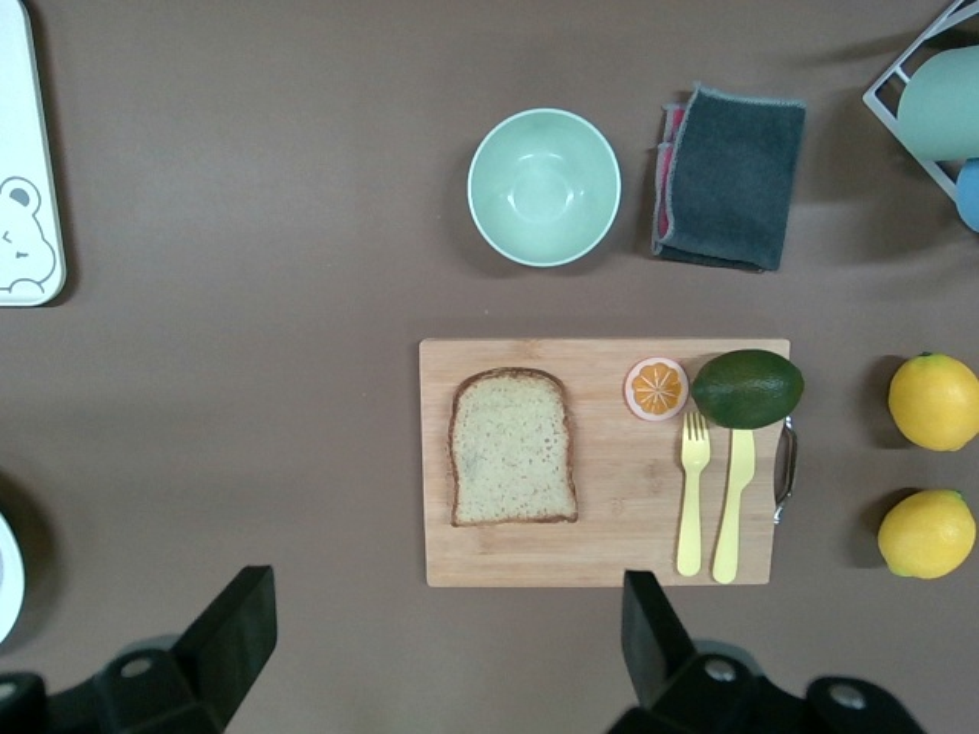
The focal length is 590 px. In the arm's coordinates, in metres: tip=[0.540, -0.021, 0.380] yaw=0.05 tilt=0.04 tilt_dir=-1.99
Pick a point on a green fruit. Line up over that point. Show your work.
Green fruit: pixel (745, 389)
Going straight down, the gripper lands at: (484, 374)
Gap right in the image ≈ 0.210 m
Gap up in the image ≈ -0.006 m
Image right, in the arm's axes = (cos(yaw), sin(yaw)) = (cos(0.05), sin(0.05)) = (0.999, 0.050)
Image up, in the arm's axes = (-sin(yaw), cos(yaw)) = (-0.050, 0.999)
Move = gap right · image right + gap up · image up = 0.210 · (0.999, 0.050) + (-0.006) · (-0.050, 0.999) = (0.210, 0.005) m
New position = tip + move = (0.540, -0.021) + (0.210, 0.005) = (0.750, -0.016) m
Length of the move = √(0.210² + 0.005²) = 0.210 m
Lined up to begin with (within 0.02 m)? 0.210 ≥ 0.02, so no
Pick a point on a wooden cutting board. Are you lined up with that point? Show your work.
Wooden cutting board: pixel (627, 457)
Going straight down, the gripper lands at: (484, 374)
Gap right in the image ≈ 0.131 m
Gap up in the image ≈ -0.081 m
Image right, in the arm's axes = (cos(yaw), sin(yaw)) = (cos(0.05), sin(0.05)) = (0.999, 0.050)
Image up, in the arm's axes = (-sin(yaw), cos(yaw)) = (-0.050, 0.999)
Move = gap right · image right + gap up · image up = 0.131 · (0.999, 0.050) + (-0.081) · (-0.050, 0.999) = (0.135, -0.074) m
New position = tip + move = (0.540, -0.021) + (0.135, -0.074) = (0.675, -0.095) m
Length of the move = √(0.135² + (-0.074)²) = 0.154 m
Lined up (within 0.02 m)? 0.154 ≥ 0.02, so no
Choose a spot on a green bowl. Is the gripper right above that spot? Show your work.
Green bowl: pixel (545, 184)
Going straight down, the gripper lands at: (484, 374)
Gap right in the image ≈ 0.054 m
Gap up in the image ≈ 0.162 m
Image right, in the arm's axes = (cos(yaw), sin(yaw)) = (cos(0.05), sin(0.05)) = (0.999, 0.050)
Image up, in the arm's axes = (-sin(yaw), cos(yaw)) = (-0.050, 0.999)
Move = gap right · image right + gap up · image up = 0.054 · (0.999, 0.050) + 0.162 · (-0.050, 0.999) = (0.046, 0.165) m
New position = tip + move = (0.540, -0.021) + (0.046, 0.165) = (0.586, 0.144) m
Length of the move = √(0.046² + 0.165²) = 0.171 m
Lined up (within 0.02 m)? 0.171 ≥ 0.02, so no
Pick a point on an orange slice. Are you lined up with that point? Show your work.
Orange slice: pixel (658, 386)
Going straight down, the gripper lands at: (484, 374)
Gap right in the image ≈ 0.155 m
Gap up in the image ≈ -0.013 m
Image right, in the arm's axes = (cos(yaw), sin(yaw)) = (cos(0.05), sin(0.05)) = (0.999, 0.050)
Image up, in the arm's axes = (-sin(yaw), cos(yaw)) = (-0.050, 0.999)
Move = gap right · image right + gap up · image up = 0.155 · (0.999, 0.050) + (-0.013) · (-0.050, 0.999) = (0.155, -0.005) m
New position = tip + move = (0.540, -0.021) + (0.155, -0.005) = (0.695, -0.026) m
Length of the move = √(0.155² + (-0.005)²) = 0.155 m
Lined up (within 0.02 m)? 0.155 ≥ 0.02, so no
